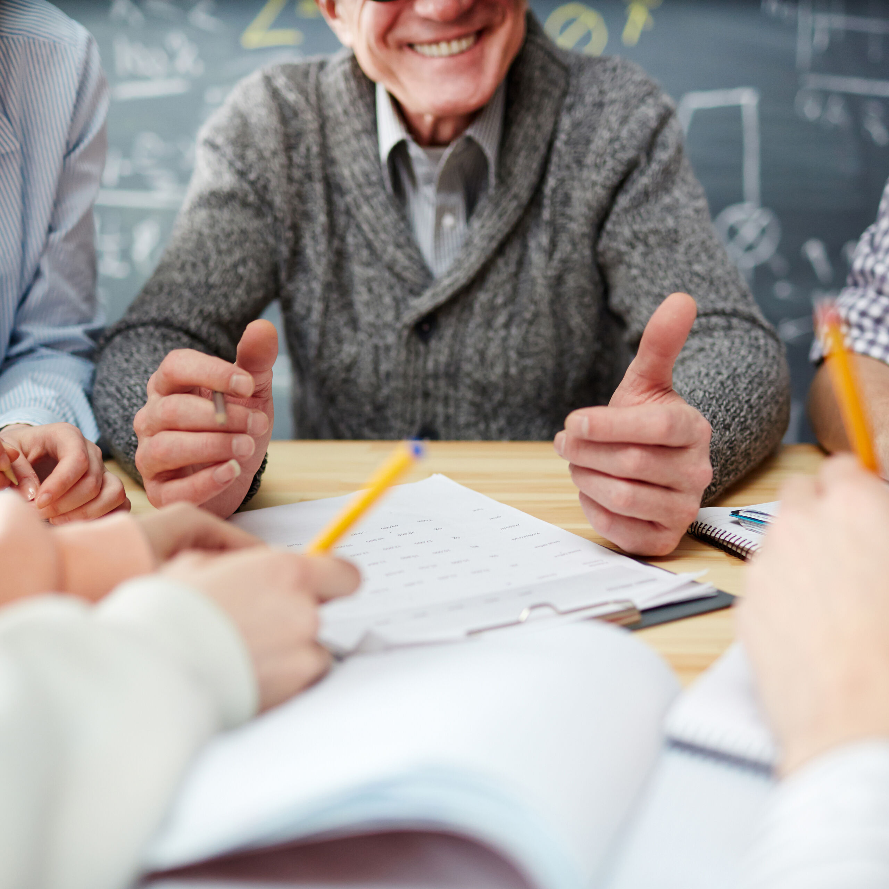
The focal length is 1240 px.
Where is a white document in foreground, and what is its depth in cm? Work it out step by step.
Pixel: (459, 567)
Opposite edges: (235, 521), (712, 589)
Size in pixels = sqrt((712 - 235)^2 + (589 - 521)^2) = 482 px
Physical size: about 28.8 cm
Distance from the camera = focal length * physical size / size in pixels = 1240 * 28.8 / 482 = 74.1 cm
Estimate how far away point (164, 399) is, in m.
0.805
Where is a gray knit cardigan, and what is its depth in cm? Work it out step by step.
Pixel: (500, 292)
Opposite edges: (164, 255), (745, 287)
Size in pixels = sqrt((745 - 164)^2 + (287 - 255)^2) = 582 px
Physical size: about 56.0 cm
Distance from the camera = focal length * physical size / size in pixels = 1240 * 56.0 / 582 = 119.3 cm
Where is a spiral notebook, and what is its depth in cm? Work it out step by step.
Pixel: (729, 529)
Opposite edges: (688, 529), (762, 532)
Size in pixels = sqrt((762 - 688)^2 + (532 - 529)^2) = 74 px
Physical size: about 4.8 cm
Distance from the camera = focal length * physical size / size in pixels = 1240 * 4.8 / 74 = 80.4 cm
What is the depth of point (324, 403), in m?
1.279
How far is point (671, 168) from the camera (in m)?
1.157
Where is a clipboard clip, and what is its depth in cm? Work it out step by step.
Pixel: (580, 613)
Opposite edges: (467, 633), (638, 610)
Size in pixels = sqrt((638 - 467)^2 + (633 - 610)^2) = 173 px
Physical size: about 9.5 cm
Distance from the camera = focal length * physical size / size in pixels = 1240 * 9.5 / 173 = 68.1 cm
